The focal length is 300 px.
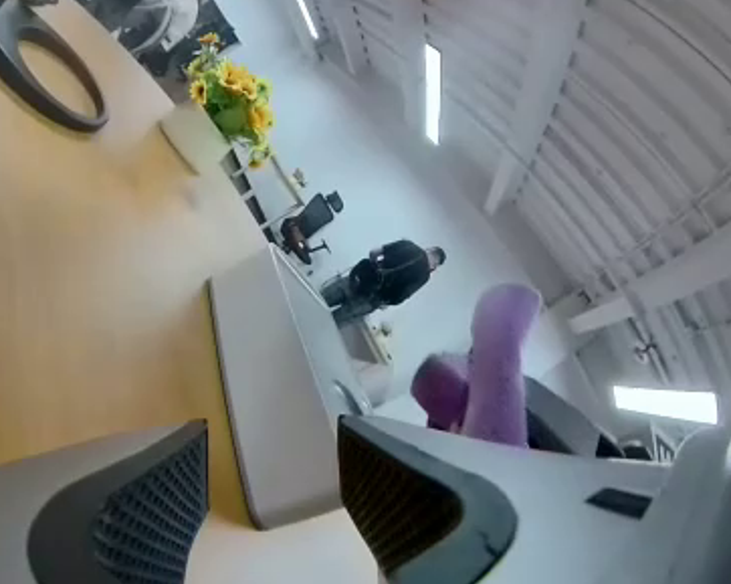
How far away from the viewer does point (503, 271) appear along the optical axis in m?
3.67

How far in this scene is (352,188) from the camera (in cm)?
405.5

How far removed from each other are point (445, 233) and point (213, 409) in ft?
12.67

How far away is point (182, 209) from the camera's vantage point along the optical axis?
1.033ft

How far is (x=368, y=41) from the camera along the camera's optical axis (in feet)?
12.45

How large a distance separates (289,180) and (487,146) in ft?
7.72

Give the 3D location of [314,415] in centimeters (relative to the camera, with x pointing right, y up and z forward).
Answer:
(-3.3, -8.7, 20.7)

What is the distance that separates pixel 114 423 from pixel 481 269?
153.68 inches

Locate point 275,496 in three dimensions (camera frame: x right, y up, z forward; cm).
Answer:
(-5.3, -14.1, 18.4)

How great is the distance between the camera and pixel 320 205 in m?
3.79

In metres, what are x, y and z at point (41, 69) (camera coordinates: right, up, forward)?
(-0.276, 0.200, 0.129)

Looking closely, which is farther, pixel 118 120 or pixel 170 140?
pixel 170 140

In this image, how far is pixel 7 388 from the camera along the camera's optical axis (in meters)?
0.07

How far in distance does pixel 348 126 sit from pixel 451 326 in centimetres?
314.1

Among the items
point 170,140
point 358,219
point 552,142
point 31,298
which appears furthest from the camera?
point 358,219

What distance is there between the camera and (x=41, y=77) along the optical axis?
0.13m

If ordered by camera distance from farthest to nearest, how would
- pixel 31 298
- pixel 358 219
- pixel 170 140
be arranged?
pixel 358 219 → pixel 170 140 → pixel 31 298

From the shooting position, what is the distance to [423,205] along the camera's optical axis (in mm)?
3909

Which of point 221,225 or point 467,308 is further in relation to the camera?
point 467,308

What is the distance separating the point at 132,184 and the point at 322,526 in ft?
1.32

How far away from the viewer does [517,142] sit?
2659mm

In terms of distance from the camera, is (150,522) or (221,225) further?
(221,225)

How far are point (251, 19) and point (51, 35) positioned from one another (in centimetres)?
545.5
